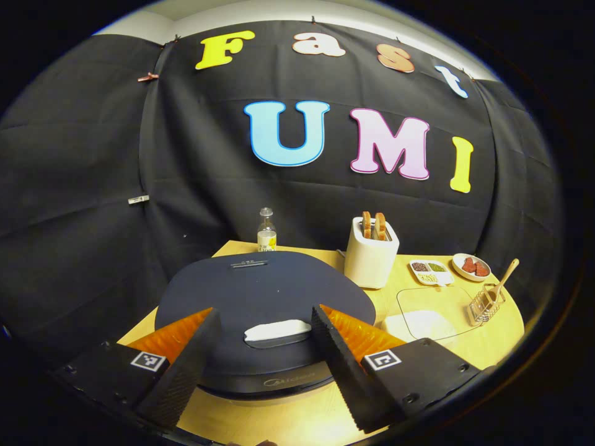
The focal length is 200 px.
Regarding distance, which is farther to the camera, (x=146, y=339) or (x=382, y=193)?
(x=382, y=193)

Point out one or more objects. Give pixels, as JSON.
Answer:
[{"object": "button", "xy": [277, 330]}, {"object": "rice cooker", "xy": [266, 285]}]

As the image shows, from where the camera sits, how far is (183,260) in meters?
0.811

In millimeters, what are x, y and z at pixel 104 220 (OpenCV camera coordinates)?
(-715, -18, 477)

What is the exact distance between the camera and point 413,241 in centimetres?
76.1

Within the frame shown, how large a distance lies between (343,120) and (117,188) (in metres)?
0.951

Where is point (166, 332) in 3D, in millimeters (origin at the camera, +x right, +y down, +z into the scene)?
(-80, 81, 87)

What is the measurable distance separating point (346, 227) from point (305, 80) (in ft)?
2.313

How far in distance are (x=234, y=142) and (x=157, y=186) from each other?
0.426 meters

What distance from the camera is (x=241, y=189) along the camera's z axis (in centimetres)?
72.9

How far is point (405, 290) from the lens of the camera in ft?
1.602

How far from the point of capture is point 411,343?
74 millimetres

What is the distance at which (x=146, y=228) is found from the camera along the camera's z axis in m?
0.730

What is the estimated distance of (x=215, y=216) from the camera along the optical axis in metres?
0.777

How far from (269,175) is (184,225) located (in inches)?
17.83

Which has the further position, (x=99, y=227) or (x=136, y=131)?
(x=136, y=131)

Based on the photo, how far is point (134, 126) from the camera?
561mm
